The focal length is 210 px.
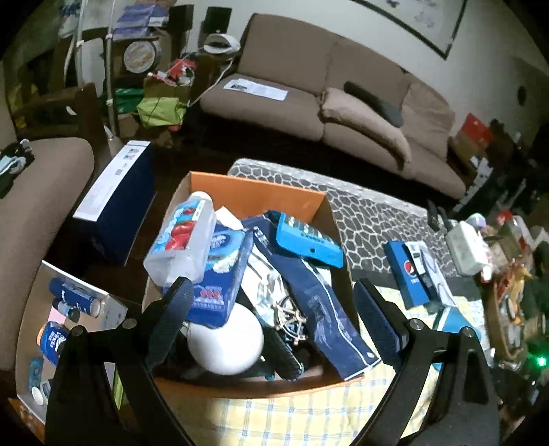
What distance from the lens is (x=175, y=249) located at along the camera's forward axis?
0.610 ft

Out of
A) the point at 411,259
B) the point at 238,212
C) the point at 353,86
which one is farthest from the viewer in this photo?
the point at 353,86

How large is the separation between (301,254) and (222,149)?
3.158 feet

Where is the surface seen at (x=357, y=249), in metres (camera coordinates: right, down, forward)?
(0.182, 0.060, 0.427)

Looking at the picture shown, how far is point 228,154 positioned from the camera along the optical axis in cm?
108.8

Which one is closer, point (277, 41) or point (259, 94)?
point (259, 94)

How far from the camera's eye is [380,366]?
0.27 meters

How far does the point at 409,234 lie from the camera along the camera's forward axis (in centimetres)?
51.5

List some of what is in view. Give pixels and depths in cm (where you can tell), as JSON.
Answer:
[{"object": "orange box", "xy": [261, 196], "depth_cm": 34.6}, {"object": "navy box", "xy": [113, 199], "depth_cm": 50.9}, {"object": "clear bin", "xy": [179, 247]}]

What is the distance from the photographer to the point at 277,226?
29.9 cm

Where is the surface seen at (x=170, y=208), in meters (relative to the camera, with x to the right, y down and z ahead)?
(-0.137, -0.017, 0.262)

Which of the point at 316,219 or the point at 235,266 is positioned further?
the point at 316,219

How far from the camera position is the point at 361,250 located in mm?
426

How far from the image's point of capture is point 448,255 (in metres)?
0.52

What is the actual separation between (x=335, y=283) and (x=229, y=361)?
18.4 centimetres

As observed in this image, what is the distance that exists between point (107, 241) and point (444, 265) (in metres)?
1.03

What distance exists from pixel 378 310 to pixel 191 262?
165mm

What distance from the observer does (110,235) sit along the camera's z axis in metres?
0.52
